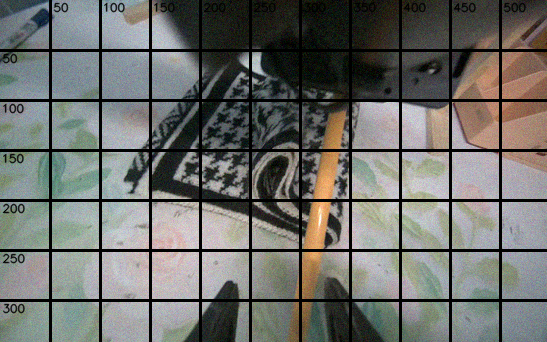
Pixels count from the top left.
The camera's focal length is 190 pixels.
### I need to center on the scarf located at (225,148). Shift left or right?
Left.

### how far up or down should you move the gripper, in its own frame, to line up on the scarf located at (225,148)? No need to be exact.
15mm up.

